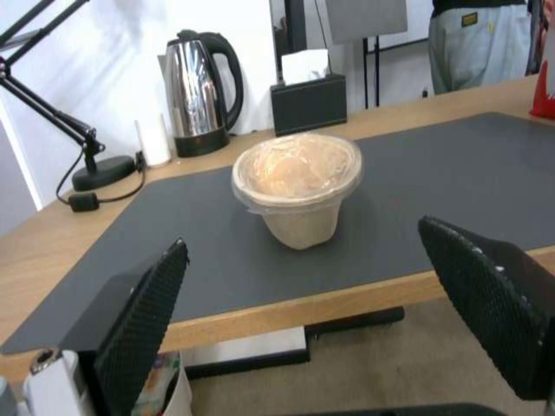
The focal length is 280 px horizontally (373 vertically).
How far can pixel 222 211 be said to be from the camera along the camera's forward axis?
42.3 centimetres

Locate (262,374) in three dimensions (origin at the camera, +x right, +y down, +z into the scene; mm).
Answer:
(-64, 549, 1261)

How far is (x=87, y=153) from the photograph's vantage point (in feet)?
2.220

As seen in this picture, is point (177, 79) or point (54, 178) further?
point (54, 178)

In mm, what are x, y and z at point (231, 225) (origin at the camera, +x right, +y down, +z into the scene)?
(-62, 14, 382)

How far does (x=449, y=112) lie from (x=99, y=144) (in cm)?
85.9

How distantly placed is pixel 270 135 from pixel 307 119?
109 millimetres

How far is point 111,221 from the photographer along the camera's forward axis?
47.3 cm

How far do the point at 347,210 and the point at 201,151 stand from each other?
1.605ft

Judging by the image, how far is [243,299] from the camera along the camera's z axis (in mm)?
255

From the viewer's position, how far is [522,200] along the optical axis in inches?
12.31

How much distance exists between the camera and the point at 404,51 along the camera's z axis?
2.645 metres

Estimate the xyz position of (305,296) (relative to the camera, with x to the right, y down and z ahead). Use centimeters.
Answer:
(2.5, 5.5, 24.3)

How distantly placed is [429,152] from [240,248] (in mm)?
359

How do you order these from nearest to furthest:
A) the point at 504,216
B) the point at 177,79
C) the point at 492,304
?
the point at 492,304, the point at 504,216, the point at 177,79

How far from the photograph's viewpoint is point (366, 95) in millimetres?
2583

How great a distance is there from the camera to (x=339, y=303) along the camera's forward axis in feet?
0.779

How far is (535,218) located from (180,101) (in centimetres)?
69.4

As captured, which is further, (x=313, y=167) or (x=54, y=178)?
(x=54, y=178)

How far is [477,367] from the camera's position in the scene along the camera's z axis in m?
1.148

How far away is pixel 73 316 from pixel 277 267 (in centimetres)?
20.6

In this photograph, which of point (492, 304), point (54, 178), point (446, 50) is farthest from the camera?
point (446, 50)

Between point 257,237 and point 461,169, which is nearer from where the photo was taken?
point 257,237
